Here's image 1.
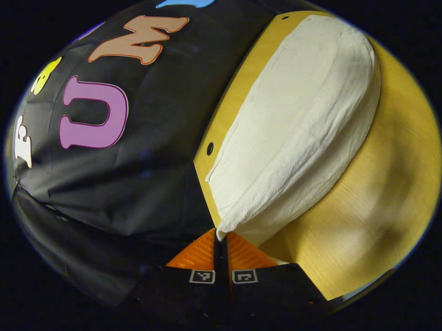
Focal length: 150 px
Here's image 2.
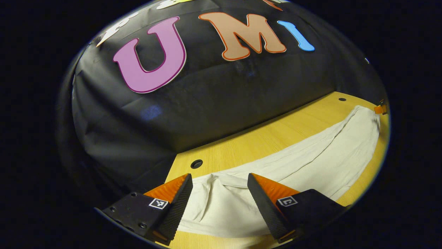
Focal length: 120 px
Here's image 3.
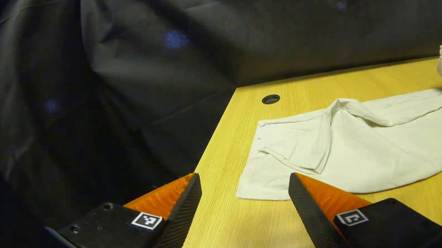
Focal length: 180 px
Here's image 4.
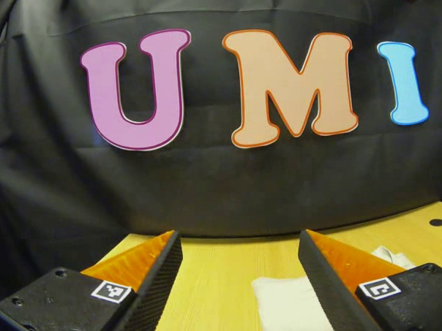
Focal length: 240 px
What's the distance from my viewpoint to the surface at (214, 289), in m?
0.517
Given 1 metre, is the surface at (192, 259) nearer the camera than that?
yes
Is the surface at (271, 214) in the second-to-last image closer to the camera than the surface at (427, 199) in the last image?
yes
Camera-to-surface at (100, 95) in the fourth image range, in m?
0.519
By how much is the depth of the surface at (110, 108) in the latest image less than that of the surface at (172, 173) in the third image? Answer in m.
0.266
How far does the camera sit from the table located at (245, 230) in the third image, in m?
0.197
